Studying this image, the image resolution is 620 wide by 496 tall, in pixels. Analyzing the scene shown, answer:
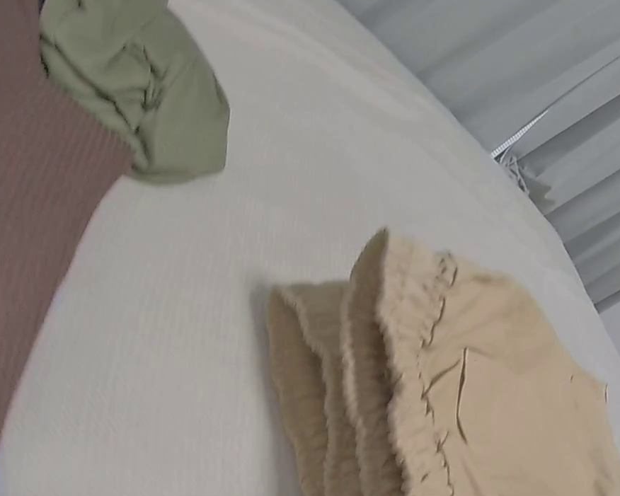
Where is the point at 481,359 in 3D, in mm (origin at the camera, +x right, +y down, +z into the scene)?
(90, 58, 174)

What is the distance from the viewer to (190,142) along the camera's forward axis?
0.18 meters

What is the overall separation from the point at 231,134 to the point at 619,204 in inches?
69.23

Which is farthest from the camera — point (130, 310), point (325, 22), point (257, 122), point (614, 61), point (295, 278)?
point (614, 61)

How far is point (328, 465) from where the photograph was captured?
0.11 m

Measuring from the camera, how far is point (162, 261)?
0.15 metres

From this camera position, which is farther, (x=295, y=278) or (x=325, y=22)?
(x=325, y=22)

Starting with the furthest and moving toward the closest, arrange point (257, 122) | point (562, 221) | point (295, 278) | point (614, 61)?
1. point (562, 221)
2. point (614, 61)
3. point (257, 122)
4. point (295, 278)

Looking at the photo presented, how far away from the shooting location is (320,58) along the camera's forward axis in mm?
444

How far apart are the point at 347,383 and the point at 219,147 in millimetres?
140

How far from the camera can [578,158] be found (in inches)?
46.20

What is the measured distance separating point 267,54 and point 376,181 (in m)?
0.16

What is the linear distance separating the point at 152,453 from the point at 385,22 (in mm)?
1178

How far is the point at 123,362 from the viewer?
11.6cm

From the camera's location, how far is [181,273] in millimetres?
152

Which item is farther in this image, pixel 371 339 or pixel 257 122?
pixel 257 122

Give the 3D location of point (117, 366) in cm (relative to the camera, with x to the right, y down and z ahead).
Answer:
(-6.3, 3.4, 11.4)

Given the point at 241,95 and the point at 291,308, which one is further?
the point at 241,95

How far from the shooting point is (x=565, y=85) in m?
1.02

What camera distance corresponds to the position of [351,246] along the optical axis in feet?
0.78

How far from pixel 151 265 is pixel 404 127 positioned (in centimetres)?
45.2

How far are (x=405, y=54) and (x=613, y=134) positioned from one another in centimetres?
82.6

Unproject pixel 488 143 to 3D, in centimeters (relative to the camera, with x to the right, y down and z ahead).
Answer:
(60.9, -40.4, 122.7)
